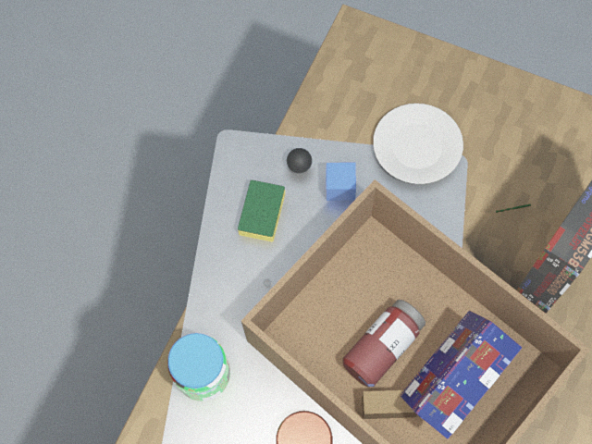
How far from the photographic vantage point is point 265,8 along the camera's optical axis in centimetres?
267.3

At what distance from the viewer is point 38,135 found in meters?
2.534

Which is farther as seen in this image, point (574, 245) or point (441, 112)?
point (441, 112)

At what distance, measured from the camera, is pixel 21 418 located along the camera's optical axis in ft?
7.363

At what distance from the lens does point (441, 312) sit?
143.5cm

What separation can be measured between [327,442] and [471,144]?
56.2cm

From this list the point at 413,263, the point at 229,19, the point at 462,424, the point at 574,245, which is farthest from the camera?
the point at 229,19

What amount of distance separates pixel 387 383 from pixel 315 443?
0.488 feet

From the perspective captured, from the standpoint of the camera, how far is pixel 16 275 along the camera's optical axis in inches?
93.83

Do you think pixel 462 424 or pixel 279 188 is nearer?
pixel 462 424

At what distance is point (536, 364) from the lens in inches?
55.16

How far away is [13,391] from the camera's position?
226.9 cm

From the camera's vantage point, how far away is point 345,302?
144.5cm

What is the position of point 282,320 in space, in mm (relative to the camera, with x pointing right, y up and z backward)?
(-21, -156, -1436)

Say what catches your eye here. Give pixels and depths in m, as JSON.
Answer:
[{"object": "sponge", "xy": [261, 210], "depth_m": 1.480}, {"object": "box", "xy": [385, 405], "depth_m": 1.336}]

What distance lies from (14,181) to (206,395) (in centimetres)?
134.7

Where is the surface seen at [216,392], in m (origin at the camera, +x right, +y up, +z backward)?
(-0.119, -0.257, -1.370)

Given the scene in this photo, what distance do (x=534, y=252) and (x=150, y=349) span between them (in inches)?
45.44
